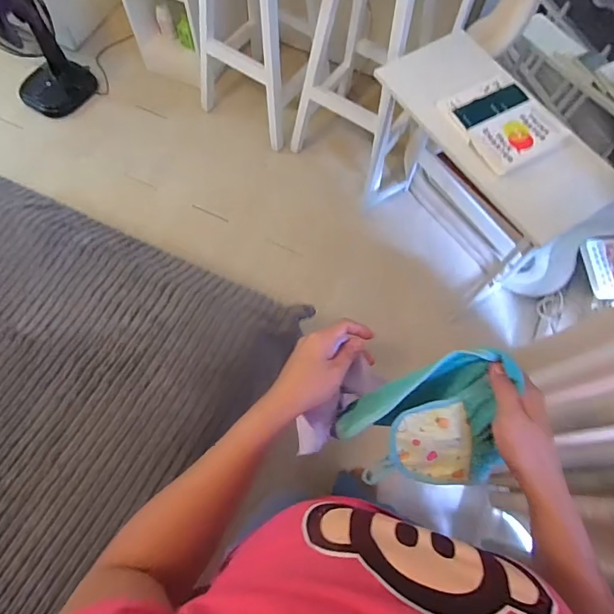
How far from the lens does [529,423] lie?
39.1cm

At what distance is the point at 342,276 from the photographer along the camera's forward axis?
1.501 m

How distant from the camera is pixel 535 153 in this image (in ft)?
3.070

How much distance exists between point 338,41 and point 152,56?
2.405 feet

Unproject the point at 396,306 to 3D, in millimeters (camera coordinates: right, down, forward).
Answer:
(286, -3, 1413)

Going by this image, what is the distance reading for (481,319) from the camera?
1.315 metres

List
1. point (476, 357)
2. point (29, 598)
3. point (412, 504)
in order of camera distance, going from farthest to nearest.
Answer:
point (412, 504) → point (29, 598) → point (476, 357)

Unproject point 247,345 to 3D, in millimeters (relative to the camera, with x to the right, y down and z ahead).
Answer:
(-105, 69, 784)

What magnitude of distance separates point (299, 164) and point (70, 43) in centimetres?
107.7

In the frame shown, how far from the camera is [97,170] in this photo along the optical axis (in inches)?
61.99

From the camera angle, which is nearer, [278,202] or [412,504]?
[412,504]

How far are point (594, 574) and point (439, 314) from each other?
1.034 metres

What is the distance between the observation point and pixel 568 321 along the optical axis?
49.81 inches

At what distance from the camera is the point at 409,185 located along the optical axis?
61.64 inches

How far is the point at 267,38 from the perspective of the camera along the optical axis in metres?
1.328

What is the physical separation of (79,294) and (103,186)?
2.986 feet

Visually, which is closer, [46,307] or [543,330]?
[46,307]

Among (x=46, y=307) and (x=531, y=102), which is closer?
(x=46, y=307)

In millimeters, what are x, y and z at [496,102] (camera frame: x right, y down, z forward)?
(439, -474, 1023)

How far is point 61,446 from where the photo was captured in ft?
2.315

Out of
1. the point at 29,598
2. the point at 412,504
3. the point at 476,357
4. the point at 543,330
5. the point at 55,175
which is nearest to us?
the point at 476,357

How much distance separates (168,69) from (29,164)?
64.1cm

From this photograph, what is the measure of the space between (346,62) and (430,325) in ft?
3.216
